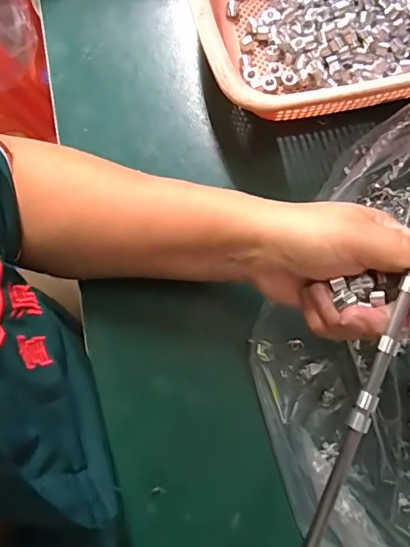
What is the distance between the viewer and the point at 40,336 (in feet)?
0.878

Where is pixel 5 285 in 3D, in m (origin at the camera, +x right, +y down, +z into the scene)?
(-0.096, 0.003, 0.255)

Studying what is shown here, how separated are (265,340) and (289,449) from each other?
0.242 ft

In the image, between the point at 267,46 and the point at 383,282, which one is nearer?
the point at 383,282

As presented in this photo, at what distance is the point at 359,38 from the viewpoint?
37.2cm

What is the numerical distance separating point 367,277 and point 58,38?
34.5 cm

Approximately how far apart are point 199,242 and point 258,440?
147 millimetres

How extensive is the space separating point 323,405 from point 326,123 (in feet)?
0.730

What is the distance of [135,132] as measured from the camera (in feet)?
1.370

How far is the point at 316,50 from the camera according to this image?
386mm

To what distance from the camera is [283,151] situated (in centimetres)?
40.7

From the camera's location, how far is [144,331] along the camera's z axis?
15.46 inches

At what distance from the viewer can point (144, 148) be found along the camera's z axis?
413mm

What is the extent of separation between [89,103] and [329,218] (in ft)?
0.812

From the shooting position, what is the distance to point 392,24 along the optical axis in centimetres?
36.8

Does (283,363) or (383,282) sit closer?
(383,282)

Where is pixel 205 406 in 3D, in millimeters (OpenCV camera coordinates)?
(3, 90, 373)

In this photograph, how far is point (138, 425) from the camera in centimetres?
37.6

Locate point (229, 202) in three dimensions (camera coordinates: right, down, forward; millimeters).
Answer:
(17, -48, 311)

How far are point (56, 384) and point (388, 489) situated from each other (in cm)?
23.1
